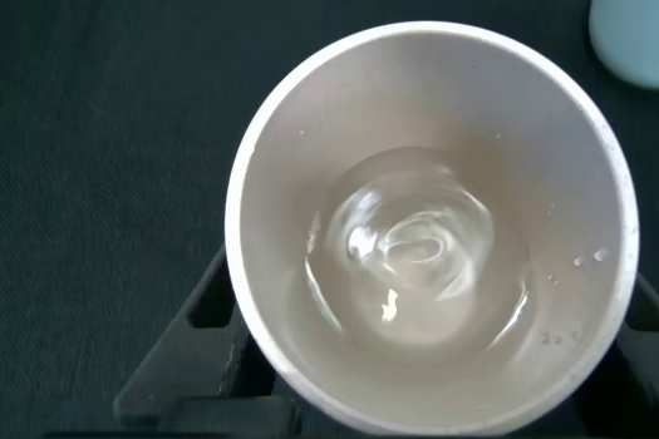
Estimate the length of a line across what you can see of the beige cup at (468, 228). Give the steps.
Physical size ≈ 7.4 cm
Endpoints: (226, 228), (637, 228)
Size in the image = 637 - 226 = 411 px
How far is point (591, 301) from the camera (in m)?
0.08
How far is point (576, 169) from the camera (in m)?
0.09
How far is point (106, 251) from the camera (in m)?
0.18
